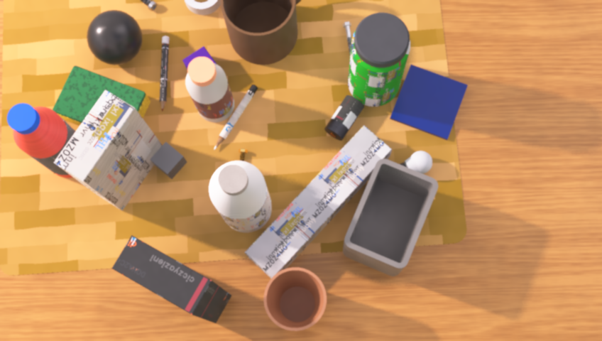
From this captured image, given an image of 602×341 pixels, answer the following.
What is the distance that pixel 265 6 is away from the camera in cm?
103.1

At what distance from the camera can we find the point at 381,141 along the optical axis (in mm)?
953

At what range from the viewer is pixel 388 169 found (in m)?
0.915

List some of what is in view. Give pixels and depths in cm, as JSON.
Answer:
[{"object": "box", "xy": [318, 203], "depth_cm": 93.8}, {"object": "pen", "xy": [236, 114], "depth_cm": 99.4}]

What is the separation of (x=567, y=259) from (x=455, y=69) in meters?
0.266

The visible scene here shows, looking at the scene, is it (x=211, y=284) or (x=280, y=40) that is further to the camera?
(x=280, y=40)

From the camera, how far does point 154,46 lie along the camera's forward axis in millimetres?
1027

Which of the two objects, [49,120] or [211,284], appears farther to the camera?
[49,120]

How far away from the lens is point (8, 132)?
39.60 inches

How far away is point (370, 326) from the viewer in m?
0.941

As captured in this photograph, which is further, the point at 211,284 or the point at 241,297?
the point at 241,297

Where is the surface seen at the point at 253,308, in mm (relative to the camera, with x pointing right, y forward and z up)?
(-56, 949, -161)

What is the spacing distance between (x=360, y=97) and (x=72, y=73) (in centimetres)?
35.1

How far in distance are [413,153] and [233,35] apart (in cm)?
25.5

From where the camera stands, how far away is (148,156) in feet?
3.130

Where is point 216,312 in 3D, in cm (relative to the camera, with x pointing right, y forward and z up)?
(-9.4, 90.8, -15.8)

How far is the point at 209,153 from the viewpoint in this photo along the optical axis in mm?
993

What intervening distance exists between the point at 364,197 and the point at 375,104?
14.9cm
